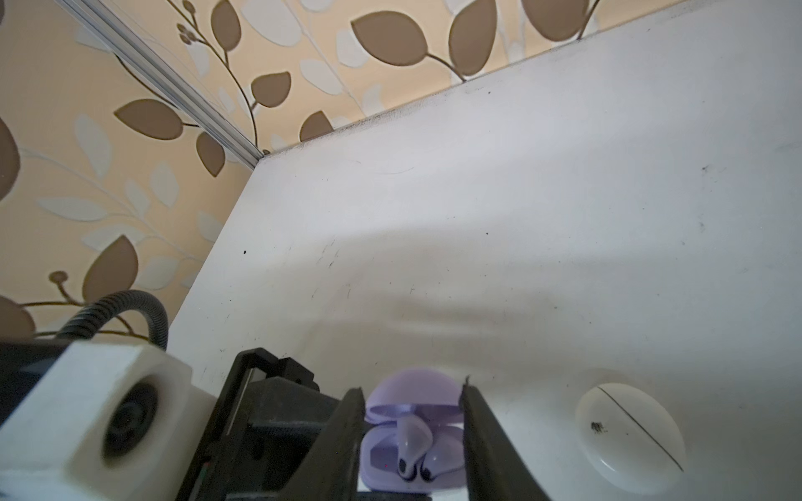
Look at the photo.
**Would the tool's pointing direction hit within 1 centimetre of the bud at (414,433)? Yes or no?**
no

